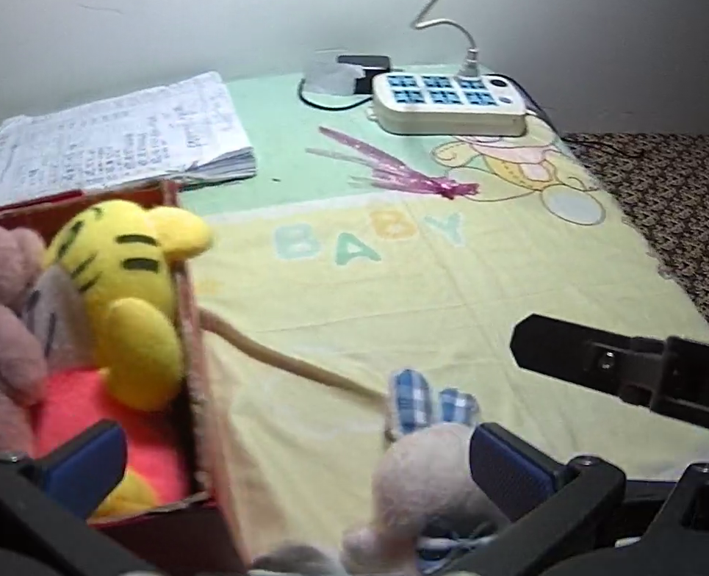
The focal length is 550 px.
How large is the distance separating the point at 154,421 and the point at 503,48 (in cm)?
70.6

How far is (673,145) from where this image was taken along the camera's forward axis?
0.869 meters

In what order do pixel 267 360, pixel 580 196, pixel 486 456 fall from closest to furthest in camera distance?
pixel 486 456 < pixel 267 360 < pixel 580 196

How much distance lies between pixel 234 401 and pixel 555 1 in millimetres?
694

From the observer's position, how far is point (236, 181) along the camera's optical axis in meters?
0.495

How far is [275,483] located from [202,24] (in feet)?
1.734

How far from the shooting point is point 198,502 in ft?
0.532

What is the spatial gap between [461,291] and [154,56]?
46.2 centimetres

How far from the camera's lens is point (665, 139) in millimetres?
882

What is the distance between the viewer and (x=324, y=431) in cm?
32.1

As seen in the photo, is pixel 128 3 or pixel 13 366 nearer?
pixel 13 366

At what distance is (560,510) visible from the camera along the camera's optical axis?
79 millimetres

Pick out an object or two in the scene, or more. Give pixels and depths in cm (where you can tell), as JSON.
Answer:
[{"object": "yellow tiger", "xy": [133, 289], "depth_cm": 20.6}, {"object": "white power strip", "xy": [447, 102], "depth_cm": 55.6}, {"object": "written notebook", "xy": [117, 144], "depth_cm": 50.2}, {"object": "pink ribbon", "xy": [389, 166], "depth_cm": 52.0}, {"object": "red box", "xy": [206, 393]}]

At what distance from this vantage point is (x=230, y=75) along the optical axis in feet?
2.091

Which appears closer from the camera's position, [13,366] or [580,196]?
[13,366]

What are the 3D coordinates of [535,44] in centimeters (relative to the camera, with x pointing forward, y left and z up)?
(71.5, -27.2, 35.4)

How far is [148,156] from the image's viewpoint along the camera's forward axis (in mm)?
482

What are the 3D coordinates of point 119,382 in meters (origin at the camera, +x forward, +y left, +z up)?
(0.195, 0.090, -0.037)
